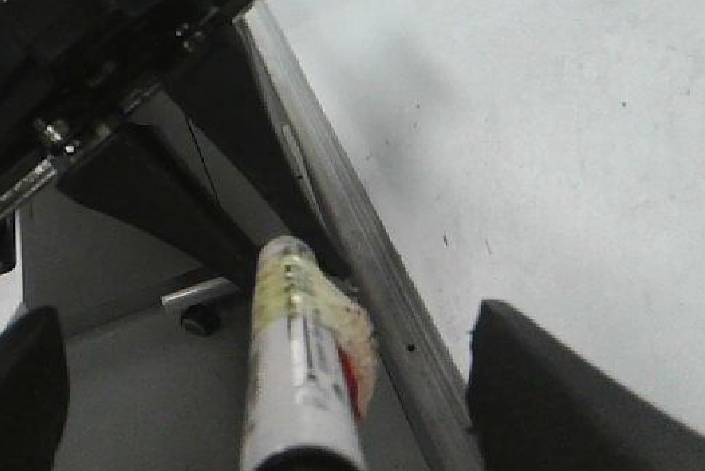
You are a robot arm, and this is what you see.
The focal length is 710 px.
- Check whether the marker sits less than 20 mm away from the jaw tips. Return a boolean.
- false
